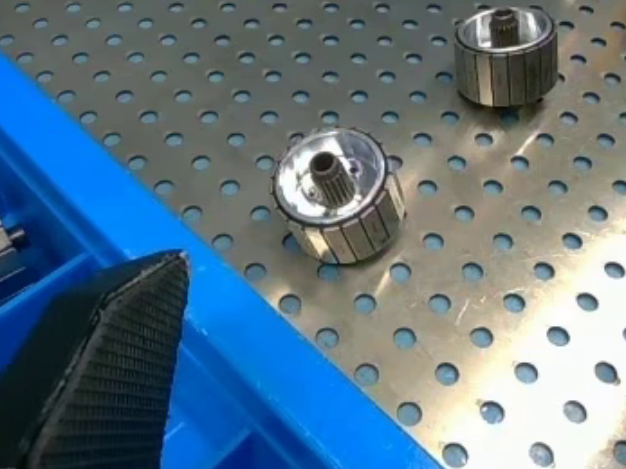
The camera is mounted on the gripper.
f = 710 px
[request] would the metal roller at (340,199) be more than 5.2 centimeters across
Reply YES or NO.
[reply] NO
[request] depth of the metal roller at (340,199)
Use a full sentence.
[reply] The range from the camera to the metal roller at (340,199) is 21.1 centimeters.
